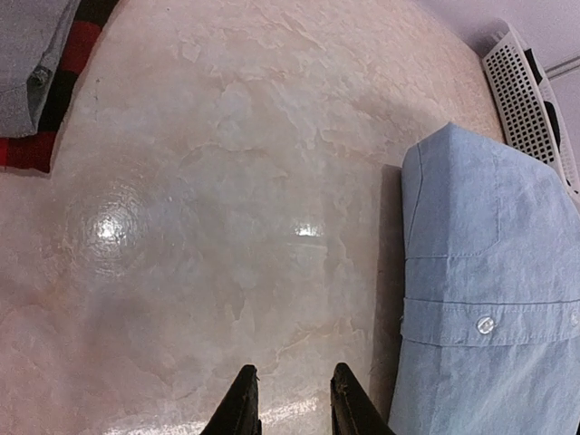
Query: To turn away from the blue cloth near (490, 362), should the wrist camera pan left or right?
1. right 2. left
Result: 2. left
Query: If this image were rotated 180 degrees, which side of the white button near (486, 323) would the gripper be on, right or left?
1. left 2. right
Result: 2. right
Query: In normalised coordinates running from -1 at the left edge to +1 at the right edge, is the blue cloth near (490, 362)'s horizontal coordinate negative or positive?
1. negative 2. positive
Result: 2. positive
